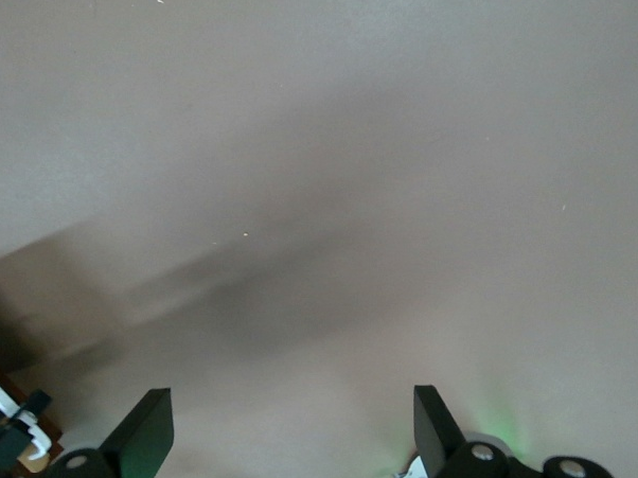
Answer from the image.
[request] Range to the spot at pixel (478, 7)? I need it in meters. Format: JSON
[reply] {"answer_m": 0.409}
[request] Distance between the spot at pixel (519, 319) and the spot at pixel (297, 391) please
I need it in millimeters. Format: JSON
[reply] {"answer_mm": 344}
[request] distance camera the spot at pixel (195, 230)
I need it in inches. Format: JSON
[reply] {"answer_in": 21.2}
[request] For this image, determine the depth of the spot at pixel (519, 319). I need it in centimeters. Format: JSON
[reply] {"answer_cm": 55.0}
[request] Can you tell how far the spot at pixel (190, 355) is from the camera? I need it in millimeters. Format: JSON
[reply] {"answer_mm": 626}
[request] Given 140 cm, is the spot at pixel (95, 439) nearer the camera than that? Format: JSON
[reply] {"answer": true}
